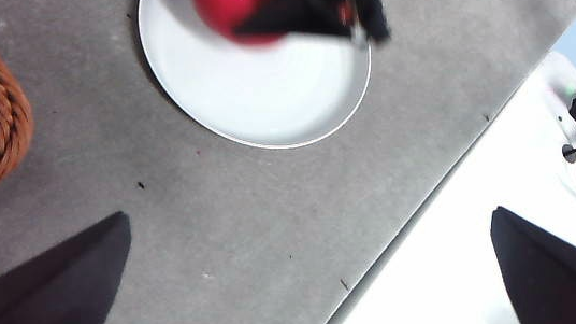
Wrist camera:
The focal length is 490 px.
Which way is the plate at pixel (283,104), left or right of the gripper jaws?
left
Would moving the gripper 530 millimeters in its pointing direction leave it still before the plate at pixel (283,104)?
No
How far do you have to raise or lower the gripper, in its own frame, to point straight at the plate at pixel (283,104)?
Down 62 millimeters
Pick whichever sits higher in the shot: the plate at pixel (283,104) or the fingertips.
The plate at pixel (283,104)
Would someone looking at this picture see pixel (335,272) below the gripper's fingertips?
Yes
